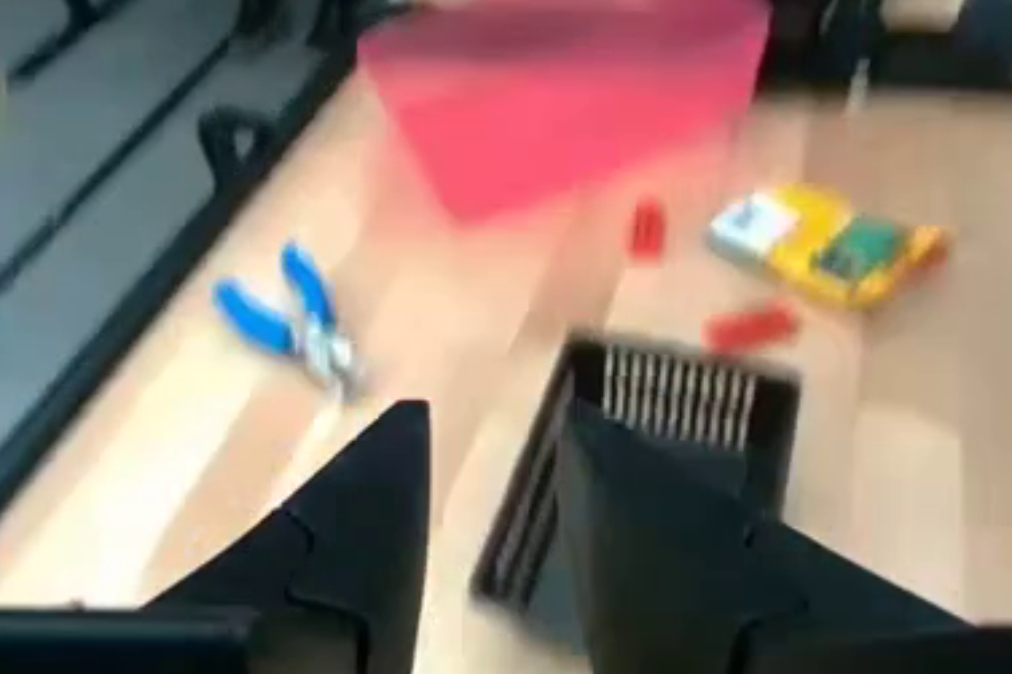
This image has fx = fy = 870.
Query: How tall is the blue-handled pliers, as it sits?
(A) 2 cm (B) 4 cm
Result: (A)
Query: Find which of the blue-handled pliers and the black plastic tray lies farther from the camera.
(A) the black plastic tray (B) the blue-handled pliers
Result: (B)
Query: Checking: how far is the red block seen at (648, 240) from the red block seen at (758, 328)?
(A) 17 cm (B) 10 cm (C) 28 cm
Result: (B)
